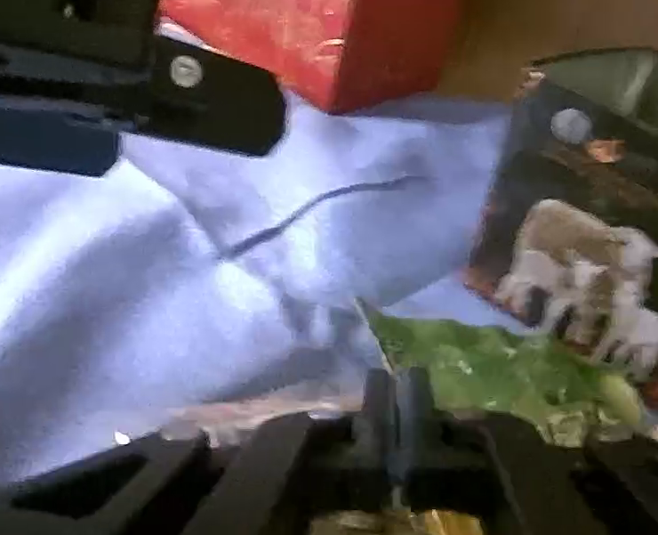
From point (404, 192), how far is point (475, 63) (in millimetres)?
178

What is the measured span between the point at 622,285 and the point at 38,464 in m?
0.175

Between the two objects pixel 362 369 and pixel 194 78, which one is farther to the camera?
pixel 362 369

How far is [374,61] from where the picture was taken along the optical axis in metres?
0.346

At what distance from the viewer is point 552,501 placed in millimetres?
70

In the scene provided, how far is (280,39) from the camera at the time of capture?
1.144ft

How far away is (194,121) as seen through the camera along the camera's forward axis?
0.116m

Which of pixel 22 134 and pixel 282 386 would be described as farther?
pixel 282 386

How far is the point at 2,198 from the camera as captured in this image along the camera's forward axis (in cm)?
23.5

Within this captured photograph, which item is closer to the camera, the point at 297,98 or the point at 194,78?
the point at 194,78

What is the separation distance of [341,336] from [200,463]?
0.116 meters

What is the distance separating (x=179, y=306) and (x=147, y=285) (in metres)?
0.015

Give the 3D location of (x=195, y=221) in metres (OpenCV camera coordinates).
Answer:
(-0.049, -0.016, 0.238)

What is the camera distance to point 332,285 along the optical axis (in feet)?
0.720

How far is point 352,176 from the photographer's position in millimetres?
273

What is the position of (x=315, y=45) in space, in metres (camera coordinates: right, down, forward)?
(-0.009, -0.116, 0.334)

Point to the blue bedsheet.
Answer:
(12,297)

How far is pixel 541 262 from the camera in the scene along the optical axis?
8.23 inches
